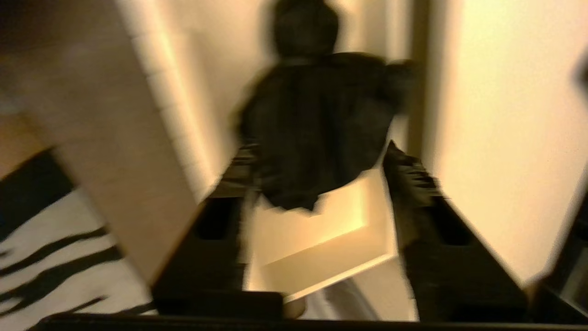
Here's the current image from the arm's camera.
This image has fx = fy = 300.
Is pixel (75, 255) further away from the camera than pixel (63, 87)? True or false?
True.
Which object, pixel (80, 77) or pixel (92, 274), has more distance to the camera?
Pixel (92, 274).
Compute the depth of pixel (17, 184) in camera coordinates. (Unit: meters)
0.513 meters.
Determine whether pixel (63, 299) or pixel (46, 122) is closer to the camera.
Pixel (46, 122).
